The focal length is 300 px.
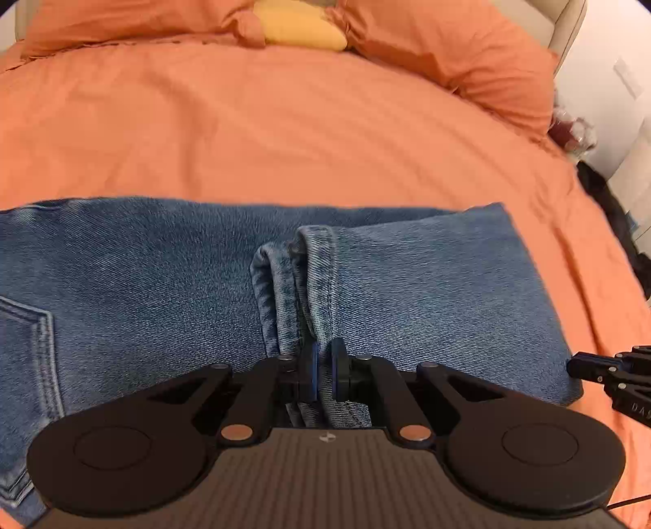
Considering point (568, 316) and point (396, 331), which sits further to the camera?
point (568, 316)

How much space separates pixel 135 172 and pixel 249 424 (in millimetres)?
251

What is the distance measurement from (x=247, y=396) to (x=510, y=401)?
2.76 inches

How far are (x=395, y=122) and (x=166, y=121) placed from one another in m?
0.294

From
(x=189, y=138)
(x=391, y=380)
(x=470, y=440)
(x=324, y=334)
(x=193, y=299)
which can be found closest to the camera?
(x=470, y=440)

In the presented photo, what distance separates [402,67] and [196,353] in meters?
0.668

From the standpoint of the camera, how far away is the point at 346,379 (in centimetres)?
9.5

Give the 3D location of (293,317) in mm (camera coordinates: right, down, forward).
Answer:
(-18, 24, 150)

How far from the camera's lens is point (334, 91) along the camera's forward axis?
0.383 meters

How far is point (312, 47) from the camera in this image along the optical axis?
1.567 ft

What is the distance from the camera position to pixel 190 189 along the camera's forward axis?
221mm

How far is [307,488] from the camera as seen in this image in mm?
44

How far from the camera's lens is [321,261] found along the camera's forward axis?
0.150 metres

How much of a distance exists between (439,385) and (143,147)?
0.999ft

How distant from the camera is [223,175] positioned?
0.239 metres

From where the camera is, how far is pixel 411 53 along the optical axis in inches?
19.68

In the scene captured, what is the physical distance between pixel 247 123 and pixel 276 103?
2.57 inches

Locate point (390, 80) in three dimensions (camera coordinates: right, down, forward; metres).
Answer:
(0.115, -0.359, 0.478)

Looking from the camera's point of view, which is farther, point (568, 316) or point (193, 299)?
point (568, 316)

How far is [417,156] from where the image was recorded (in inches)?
13.35

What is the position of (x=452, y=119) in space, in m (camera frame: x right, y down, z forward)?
(0.217, -0.267, 0.452)

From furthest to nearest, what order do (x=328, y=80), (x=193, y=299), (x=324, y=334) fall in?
(x=328, y=80), (x=193, y=299), (x=324, y=334)

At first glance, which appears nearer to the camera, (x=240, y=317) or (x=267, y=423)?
(x=267, y=423)
